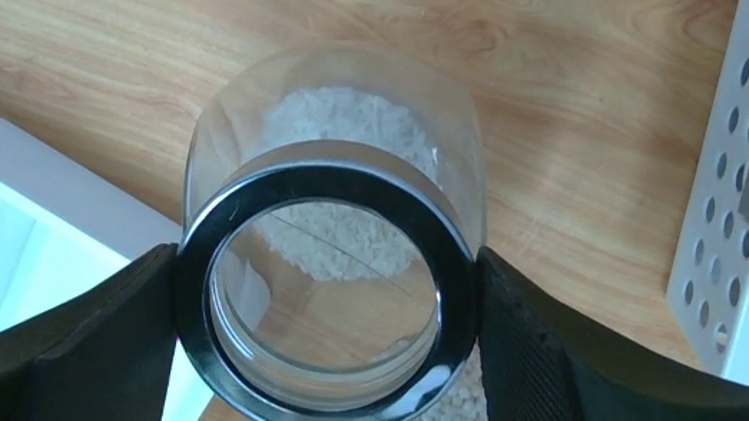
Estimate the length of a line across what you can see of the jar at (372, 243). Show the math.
True size ≈ 6.1 cm
Opposite edges: (185, 227), (476, 253)
Size in the image = √((476 − 185)² + (253 − 227)²) = 292 px
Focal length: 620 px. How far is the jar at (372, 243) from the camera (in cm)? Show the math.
Depth = focal length × true size / size in the image = 620 × 6.1 / 292 = 13.0 cm
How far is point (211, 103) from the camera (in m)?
0.232
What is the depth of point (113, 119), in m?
0.248
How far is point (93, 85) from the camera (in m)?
0.245
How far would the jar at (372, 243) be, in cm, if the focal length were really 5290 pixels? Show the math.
Depth = focal length × true size / size in the image = 5290 × 6.1 / 292 = 110.5 cm
